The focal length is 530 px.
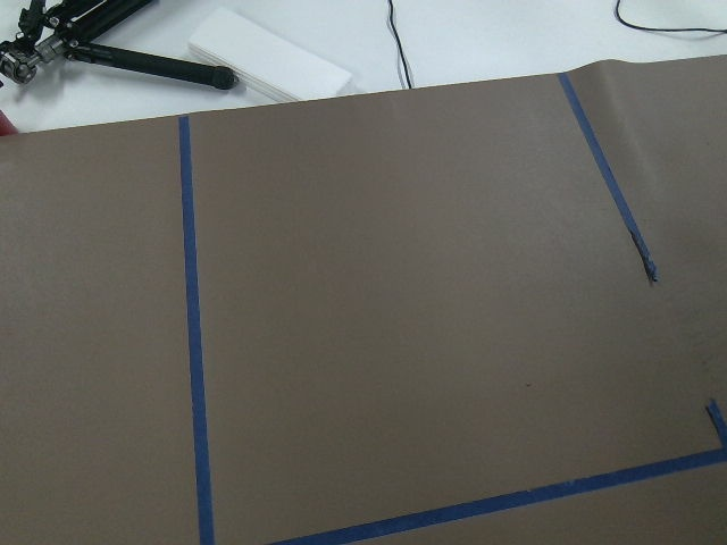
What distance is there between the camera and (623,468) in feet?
1.320

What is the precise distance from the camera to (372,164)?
0.510 m

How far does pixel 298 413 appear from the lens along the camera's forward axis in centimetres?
41.0

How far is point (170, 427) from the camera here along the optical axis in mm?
402

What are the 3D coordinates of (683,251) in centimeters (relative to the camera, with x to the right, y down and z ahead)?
(29.3, -2.2, 48.4)

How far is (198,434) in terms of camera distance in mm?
402

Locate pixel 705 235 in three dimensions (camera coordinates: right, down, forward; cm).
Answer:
(32.0, -3.7, 49.2)

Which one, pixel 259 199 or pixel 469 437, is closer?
pixel 469 437

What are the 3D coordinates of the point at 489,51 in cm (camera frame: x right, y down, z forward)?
(17.1, -30.7, 72.4)

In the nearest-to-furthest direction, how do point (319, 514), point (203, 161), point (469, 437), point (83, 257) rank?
1. point (319, 514)
2. point (469, 437)
3. point (83, 257)
4. point (203, 161)

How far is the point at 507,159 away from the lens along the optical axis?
1.703 feet

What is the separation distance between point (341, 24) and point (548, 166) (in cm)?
38.7

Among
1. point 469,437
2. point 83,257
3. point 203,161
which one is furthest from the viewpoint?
point 203,161

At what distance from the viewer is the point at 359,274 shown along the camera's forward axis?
18.19 inches

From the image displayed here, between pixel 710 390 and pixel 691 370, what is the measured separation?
20mm

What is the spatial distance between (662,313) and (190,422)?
0.404 metres

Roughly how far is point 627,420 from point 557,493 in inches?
3.31

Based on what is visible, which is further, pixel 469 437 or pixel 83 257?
pixel 83 257

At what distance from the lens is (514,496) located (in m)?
0.391

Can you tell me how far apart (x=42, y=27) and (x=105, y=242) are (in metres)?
0.369

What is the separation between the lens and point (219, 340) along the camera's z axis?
1.419ft

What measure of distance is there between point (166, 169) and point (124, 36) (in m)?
0.323

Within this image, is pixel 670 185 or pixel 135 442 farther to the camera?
pixel 670 185
